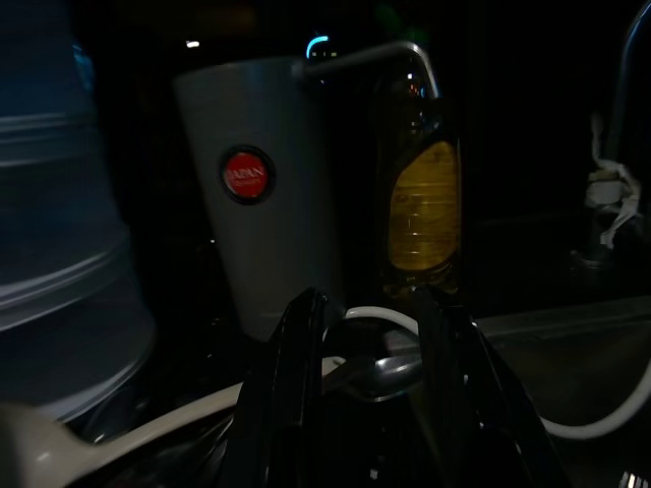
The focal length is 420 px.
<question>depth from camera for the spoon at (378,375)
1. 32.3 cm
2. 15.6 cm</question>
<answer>1</answer>
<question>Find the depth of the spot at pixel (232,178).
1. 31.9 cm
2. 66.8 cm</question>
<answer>1</answer>
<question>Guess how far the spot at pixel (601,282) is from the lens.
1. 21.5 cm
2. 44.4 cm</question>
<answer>2</answer>
